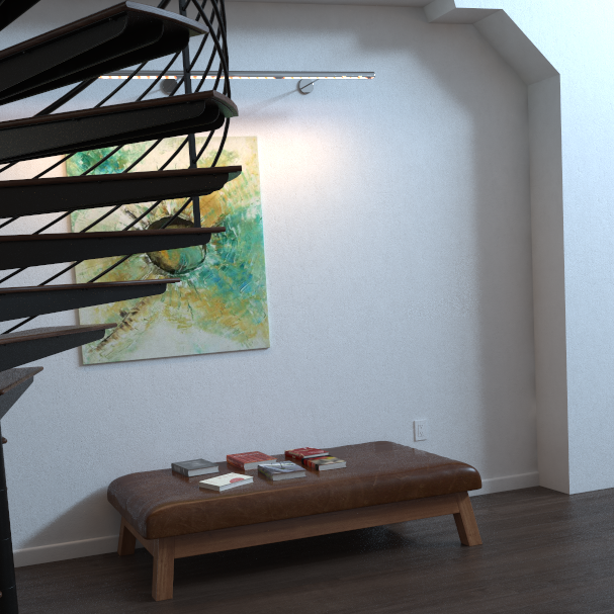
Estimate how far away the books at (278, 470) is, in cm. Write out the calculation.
Edges: (257, 471), (305, 470)
Actual size ≈ 24.5 cm
Size in pixels = sqrt((305 - 257)^2 + (471 - 470)^2) = 48 px
Focal length ≈ 900 px
Depth = focal length * actual size / size in pixels = 900 * 24.5 / 48 = 459.4 cm
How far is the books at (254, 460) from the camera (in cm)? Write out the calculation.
Edges: (227, 463), (275, 457)
Actual size ≈ 26.3 cm
Size in pixels = sqrt((275 - 227)^2 + (463 - 457)^2) = 48 px
Depth = focal length * actual size / size in pixels = 900 * 26.3 / 48 = 493.1 cm
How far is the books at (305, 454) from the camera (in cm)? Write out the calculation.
Edges: (285, 457), (325, 450)
Actual size ≈ 23.0 cm
Size in pixels = sqrt((325 - 285)^2 + (457 - 450)^2) = 41 px
Depth = focal length * actual size / size in pixels = 900 * 23.0 / 41 = 504.9 cm
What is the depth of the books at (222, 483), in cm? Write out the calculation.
Edges: (202, 488), (249, 475)
Actual size ≈ 24.3 cm
Size in pixels = sqrt((249 - 202)^2 + (488 - 475)^2) = 49 px
Depth = focal length * actual size / size in pixels = 900 * 24.3 / 49 = 446.3 cm
